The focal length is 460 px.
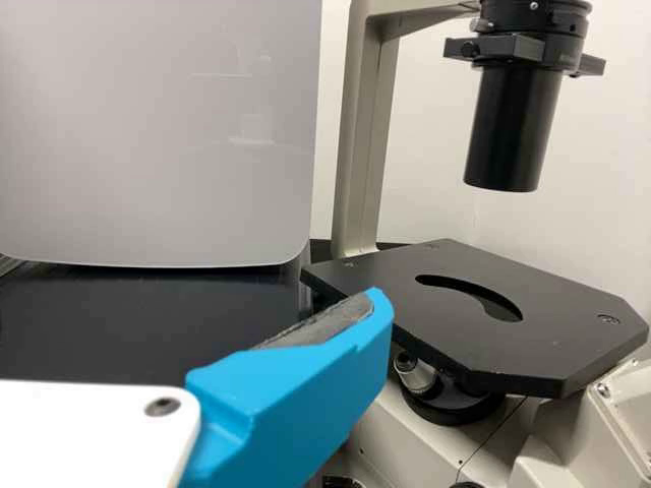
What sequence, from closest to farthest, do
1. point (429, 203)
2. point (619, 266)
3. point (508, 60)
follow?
point (508, 60) → point (619, 266) → point (429, 203)

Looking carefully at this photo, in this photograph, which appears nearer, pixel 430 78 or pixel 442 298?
pixel 442 298

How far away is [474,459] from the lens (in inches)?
10.06

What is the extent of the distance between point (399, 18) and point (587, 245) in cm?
55.2

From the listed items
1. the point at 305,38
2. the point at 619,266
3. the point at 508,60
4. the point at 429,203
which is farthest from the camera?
the point at 429,203

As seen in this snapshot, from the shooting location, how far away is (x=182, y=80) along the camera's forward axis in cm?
34.0

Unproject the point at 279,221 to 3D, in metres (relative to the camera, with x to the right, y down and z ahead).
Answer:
(-0.038, -0.019, 0.383)

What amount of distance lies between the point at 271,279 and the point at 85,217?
15.9 cm

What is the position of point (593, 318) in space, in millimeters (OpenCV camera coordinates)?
(162, 45, 278)

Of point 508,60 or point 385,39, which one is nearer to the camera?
point 508,60

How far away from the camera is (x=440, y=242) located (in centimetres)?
43.3

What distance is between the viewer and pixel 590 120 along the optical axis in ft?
2.23

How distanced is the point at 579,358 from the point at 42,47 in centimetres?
39.6

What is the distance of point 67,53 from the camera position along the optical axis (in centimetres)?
33.0

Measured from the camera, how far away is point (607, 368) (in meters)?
0.24

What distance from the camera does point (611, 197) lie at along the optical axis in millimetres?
672

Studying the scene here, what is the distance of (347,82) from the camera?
0.38m

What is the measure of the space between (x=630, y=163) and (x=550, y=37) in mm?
501

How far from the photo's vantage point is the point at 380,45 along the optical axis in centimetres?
36.7

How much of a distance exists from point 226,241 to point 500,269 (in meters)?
0.23

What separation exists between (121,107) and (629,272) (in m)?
0.69

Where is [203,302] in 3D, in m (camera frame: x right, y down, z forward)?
(-0.095, 0.046, 0.359)

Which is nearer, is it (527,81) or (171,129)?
(527,81)
